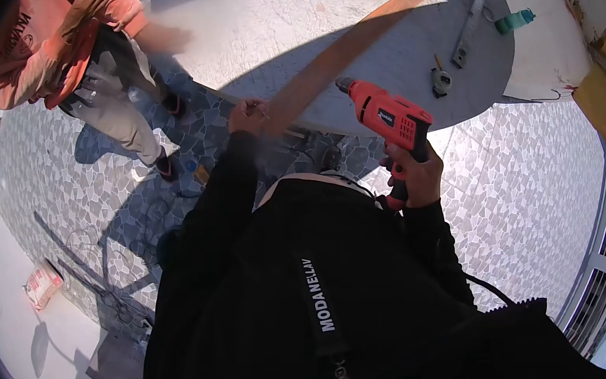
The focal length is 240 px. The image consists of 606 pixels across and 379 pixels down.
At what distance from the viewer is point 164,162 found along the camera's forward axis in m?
1.271

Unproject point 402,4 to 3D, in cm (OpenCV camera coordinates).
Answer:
(30.3, -60.8, 55.9)

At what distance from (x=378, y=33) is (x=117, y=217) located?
70.73 inches

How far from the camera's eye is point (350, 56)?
0.585 m

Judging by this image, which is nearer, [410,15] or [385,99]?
[385,99]

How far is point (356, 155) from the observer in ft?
4.473

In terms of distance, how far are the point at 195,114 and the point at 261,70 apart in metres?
0.853

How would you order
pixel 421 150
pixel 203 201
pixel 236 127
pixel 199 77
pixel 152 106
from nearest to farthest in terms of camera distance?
pixel 421 150
pixel 203 201
pixel 236 127
pixel 199 77
pixel 152 106

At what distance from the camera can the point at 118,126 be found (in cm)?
75.3

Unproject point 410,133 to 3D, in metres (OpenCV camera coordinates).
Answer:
(0.162, -0.088, 0.333)

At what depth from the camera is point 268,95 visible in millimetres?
600

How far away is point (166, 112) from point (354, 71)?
1.157m

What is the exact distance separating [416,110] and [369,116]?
0.079 meters

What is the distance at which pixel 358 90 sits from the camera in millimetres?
394

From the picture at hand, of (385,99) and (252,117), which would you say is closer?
(385,99)

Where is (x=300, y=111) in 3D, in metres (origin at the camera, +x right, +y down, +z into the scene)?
(-0.009, -0.202, 0.606)

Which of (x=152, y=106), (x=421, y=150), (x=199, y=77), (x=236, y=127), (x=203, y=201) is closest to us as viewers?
(x=421, y=150)

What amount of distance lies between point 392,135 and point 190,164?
1213mm

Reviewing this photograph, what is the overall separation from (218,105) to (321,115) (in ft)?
2.944

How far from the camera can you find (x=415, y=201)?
1.096ft

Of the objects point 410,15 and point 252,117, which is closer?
point 252,117

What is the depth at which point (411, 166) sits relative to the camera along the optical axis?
329 mm

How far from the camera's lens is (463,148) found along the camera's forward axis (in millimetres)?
1428
